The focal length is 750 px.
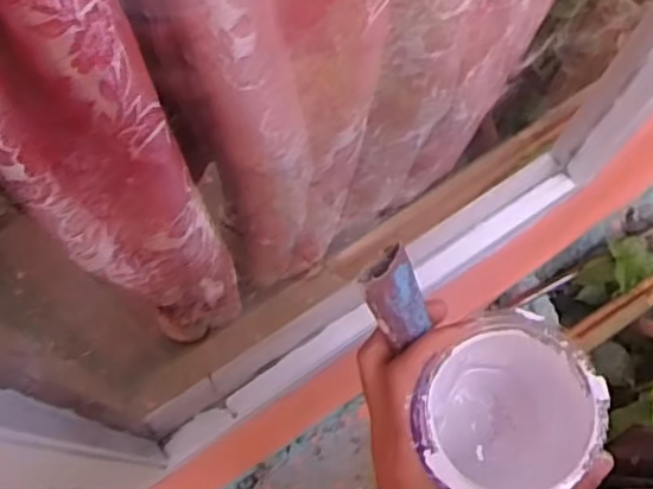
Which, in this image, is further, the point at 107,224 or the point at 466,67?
the point at 466,67

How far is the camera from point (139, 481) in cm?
75.9

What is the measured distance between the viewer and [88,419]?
1.764 ft

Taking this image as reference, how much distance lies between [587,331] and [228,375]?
0.94m

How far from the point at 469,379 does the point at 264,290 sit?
42.9 cm

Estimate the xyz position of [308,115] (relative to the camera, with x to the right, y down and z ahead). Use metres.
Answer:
(-0.010, -0.071, 0.414)

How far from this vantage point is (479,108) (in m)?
0.68

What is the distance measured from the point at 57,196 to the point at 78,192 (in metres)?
0.02

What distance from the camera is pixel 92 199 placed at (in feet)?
1.20

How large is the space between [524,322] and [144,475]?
0.52 metres

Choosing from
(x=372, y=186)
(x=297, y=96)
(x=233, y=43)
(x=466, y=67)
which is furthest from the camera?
(x=372, y=186)

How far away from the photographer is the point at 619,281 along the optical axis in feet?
4.80

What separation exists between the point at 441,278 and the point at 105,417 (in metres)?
0.43

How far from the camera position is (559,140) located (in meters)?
0.87

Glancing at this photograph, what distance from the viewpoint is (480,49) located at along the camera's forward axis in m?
0.55

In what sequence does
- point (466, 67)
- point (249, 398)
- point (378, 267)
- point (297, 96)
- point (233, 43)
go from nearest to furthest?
1. point (233, 43)
2. point (378, 267)
3. point (297, 96)
4. point (466, 67)
5. point (249, 398)

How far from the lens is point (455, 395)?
43.9 centimetres

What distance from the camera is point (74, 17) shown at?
255 millimetres

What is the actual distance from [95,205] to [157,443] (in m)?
0.45

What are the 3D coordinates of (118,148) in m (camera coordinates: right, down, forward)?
(-0.092, -0.042, 0.330)

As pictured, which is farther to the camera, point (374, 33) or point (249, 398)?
point (249, 398)

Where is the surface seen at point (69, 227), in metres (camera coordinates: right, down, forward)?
(-0.124, -0.008, 0.361)

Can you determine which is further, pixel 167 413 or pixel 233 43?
pixel 167 413
